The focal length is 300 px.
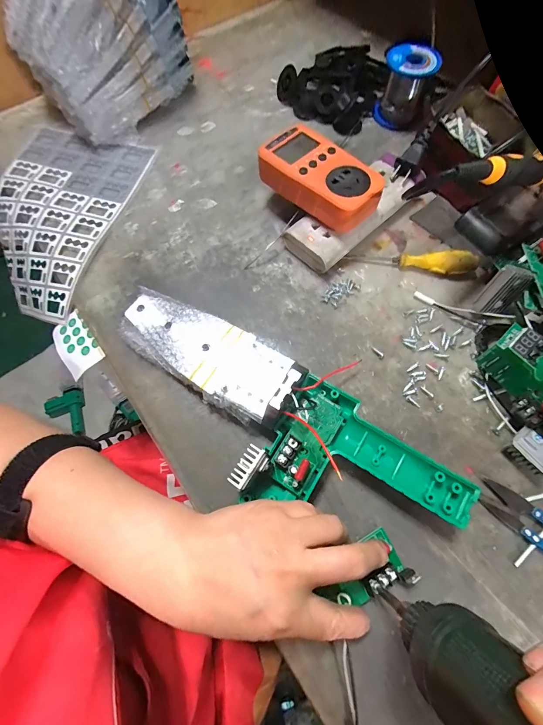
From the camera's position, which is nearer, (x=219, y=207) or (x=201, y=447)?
(x=201, y=447)

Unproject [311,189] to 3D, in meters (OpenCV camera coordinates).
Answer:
(0.039, -0.168, 0.297)

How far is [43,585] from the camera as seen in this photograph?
17.8cm

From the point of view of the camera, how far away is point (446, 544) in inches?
9.46

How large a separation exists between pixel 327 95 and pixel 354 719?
0.634m

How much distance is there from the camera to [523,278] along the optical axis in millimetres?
277

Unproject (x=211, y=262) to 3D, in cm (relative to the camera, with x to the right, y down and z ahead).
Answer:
(-6.7, -11.1, 33.6)

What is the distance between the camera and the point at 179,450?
0.266 meters

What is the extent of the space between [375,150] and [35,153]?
439 millimetres

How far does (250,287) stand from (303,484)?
20.2 cm

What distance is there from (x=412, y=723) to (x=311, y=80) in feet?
2.262

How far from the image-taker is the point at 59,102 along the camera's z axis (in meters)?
0.370

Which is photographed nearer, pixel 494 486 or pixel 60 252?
pixel 494 486

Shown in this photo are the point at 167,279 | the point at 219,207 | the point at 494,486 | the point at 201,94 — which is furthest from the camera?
the point at 201,94

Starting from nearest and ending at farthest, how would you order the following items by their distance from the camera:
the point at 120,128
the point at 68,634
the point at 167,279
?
the point at 68,634 → the point at 167,279 → the point at 120,128

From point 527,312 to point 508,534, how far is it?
19.2 centimetres

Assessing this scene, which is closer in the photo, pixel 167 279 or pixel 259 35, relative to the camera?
pixel 167 279

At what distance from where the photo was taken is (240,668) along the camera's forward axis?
13.63 inches

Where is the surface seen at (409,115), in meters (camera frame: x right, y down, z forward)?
(0.186, -0.331, 0.408)

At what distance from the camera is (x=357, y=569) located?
0.176 m

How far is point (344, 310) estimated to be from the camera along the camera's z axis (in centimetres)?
31.6

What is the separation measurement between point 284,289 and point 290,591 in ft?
0.854

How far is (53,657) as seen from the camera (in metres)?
0.165
